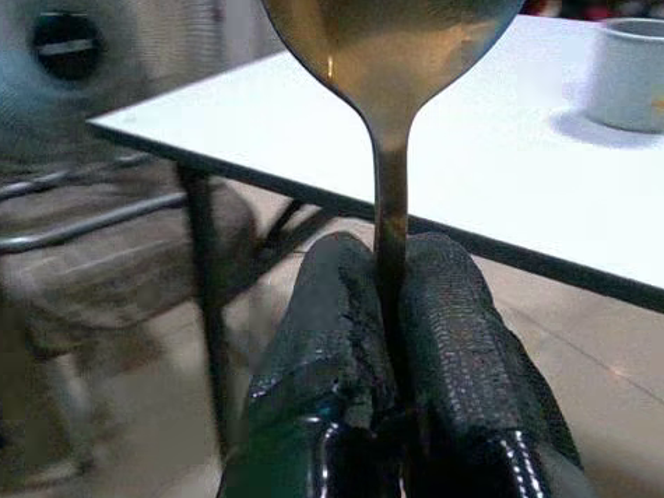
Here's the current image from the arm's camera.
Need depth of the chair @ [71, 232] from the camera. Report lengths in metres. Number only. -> 0.836
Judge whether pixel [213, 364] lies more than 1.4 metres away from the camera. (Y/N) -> N
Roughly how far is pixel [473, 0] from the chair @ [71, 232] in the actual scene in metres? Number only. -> 0.848
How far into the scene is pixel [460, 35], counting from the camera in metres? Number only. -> 0.093
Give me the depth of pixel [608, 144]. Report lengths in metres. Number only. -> 0.412
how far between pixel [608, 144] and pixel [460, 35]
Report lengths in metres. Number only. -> 0.370
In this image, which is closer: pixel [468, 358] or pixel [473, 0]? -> pixel [468, 358]
